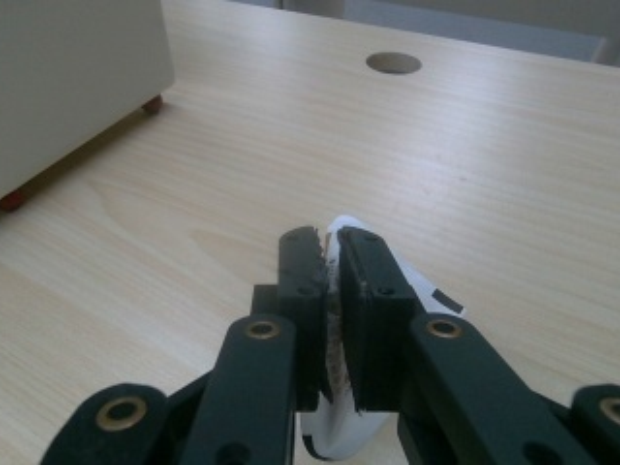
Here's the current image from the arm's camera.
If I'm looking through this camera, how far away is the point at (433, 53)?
about 0.396 m
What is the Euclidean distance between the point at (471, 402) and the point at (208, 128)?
about 0.276 m
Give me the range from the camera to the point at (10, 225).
about 0.222 m
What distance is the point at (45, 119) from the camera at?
about 0.219 m
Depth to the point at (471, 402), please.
about 0.055 m
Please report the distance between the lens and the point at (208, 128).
about 0.296 m
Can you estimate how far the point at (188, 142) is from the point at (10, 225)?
about 0.117 m
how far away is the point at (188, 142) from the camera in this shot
about 0.283 m
